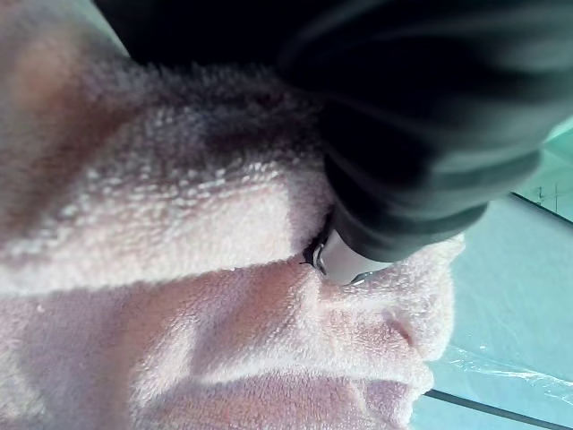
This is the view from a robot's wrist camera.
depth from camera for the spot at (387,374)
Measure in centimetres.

12.7 cm

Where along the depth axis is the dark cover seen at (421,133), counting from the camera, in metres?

0.053 m

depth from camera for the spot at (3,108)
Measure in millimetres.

84 mm

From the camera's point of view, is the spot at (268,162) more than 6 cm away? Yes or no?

yes

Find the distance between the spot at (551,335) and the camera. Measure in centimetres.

29.1 cm

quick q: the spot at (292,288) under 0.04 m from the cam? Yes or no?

no

